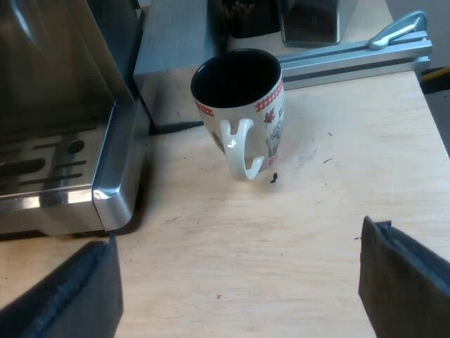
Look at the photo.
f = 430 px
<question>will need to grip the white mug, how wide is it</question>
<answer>It measures about 78mm.</answer>
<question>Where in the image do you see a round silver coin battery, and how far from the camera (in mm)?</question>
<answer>I don't see a round silver coin battery.</answer>
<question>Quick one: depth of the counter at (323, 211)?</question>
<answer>I'd estimate 402mm.</answer>
